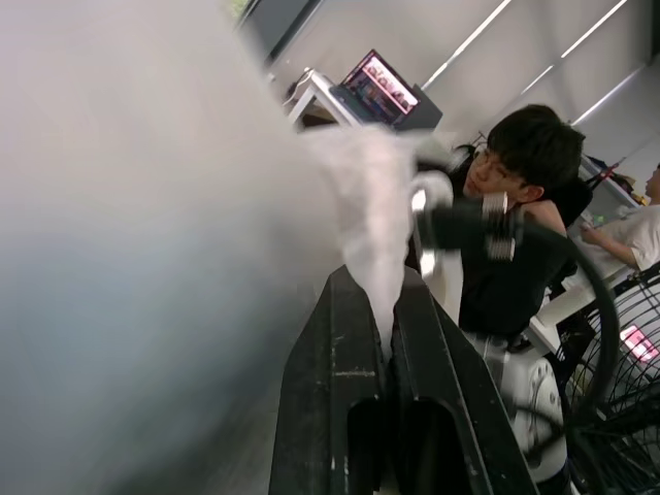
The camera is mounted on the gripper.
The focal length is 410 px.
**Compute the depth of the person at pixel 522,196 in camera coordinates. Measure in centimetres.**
Around 93.8 centimetres

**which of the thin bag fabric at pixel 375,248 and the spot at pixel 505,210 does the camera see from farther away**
The spot at pixel 505,210

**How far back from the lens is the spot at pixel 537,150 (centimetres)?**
Around 90.0 centimetres

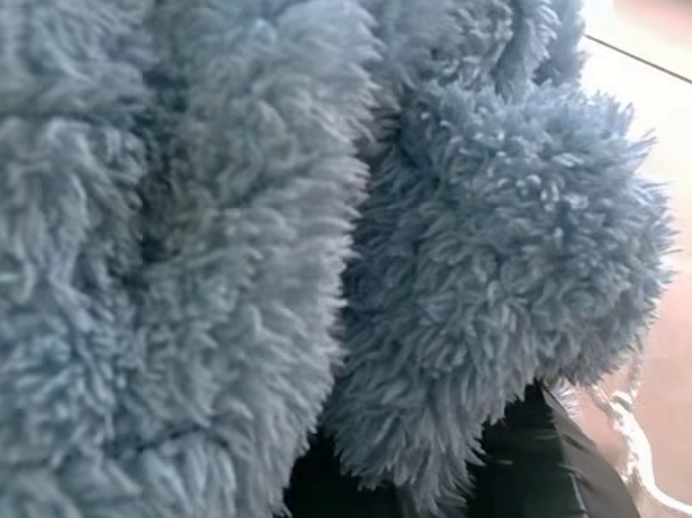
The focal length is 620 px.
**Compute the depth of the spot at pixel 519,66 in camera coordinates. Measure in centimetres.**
Around 6.3 centimetres

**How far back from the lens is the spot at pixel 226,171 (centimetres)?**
Around 5.4 centimetres

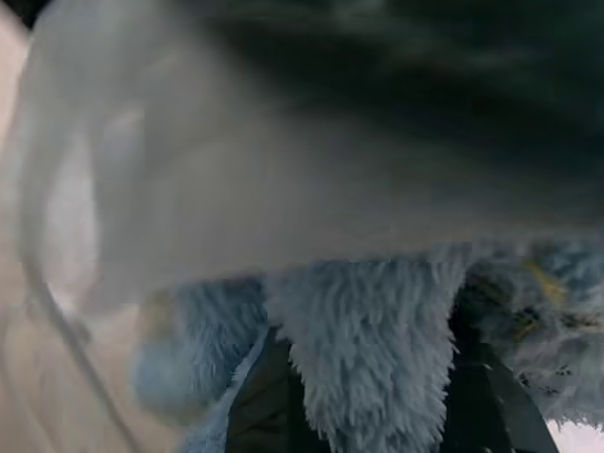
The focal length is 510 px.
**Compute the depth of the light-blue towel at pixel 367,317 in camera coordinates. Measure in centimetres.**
Around 5.9 centimetres

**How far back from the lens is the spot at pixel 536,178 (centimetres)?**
Around 6.6 centimetres

